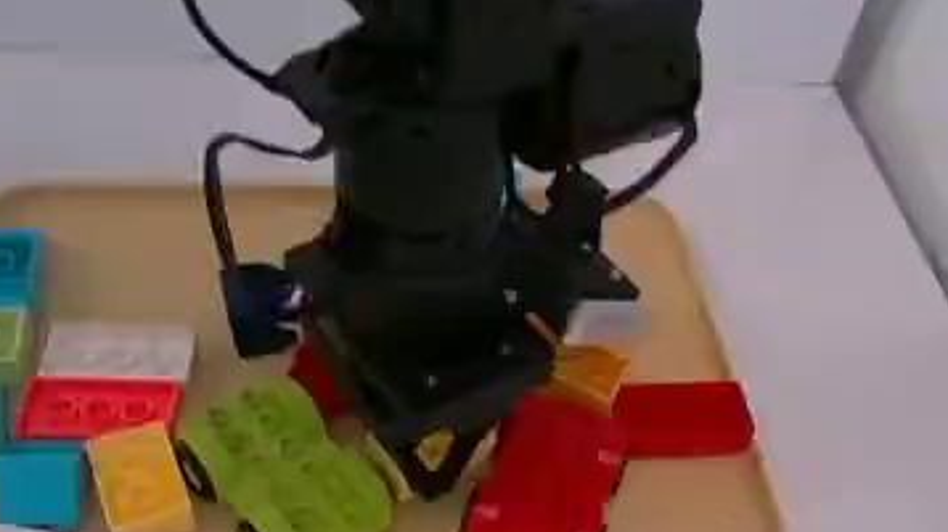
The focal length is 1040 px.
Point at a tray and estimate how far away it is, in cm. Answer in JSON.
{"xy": [695, 522], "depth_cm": 50.0}
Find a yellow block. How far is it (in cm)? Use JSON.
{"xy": [141, 488], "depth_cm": 43.2}
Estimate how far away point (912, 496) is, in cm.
54.1
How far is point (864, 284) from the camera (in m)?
0.641
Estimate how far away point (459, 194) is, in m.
0.339
